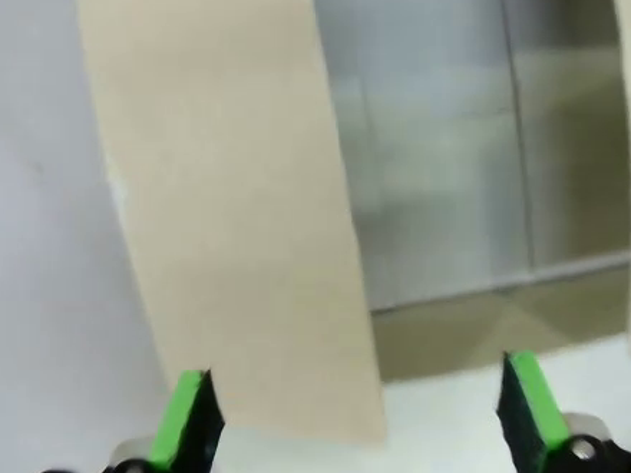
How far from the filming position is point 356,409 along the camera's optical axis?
0.21 m

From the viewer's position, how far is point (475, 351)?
10.96 inches

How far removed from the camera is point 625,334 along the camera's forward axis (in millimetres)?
252

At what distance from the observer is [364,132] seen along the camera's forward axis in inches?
12.86

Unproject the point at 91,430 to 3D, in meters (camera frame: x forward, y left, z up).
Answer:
(0.409, 0.199, -0.172)

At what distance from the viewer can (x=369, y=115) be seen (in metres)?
0.32

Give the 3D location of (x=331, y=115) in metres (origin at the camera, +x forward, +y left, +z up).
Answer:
(0.187, -0.006, 0.045)

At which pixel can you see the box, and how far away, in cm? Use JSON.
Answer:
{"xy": [430, 139], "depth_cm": 32.7}

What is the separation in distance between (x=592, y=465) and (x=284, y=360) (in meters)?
0.16

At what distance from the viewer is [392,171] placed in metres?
0.33

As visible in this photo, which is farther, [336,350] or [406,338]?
[406,338]

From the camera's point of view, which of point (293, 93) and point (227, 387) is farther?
point (227, 387)

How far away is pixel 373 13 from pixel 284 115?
0.16m

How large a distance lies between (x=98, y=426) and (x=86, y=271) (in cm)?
14.6

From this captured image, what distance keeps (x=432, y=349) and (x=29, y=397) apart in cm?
35.2

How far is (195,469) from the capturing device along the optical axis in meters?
0.11

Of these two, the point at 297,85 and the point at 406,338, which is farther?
the point at 406,338

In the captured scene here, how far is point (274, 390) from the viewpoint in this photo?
0.23 meters
